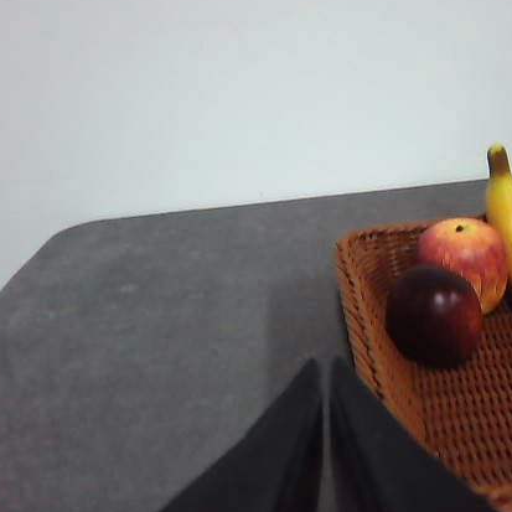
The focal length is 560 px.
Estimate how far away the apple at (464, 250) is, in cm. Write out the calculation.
Actual span ≈ 6.9 cm
Endpoints: (432, 225), (506, 284)
Span in the image = √((506 − 432)² + (284 − 225)²) = 95 px
Depth = focal length × actual span / span in the image = 560 × 6.9 / 95 = 40.7 cm
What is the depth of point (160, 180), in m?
0.70
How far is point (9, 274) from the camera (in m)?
0.73
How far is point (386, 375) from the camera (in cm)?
30.6
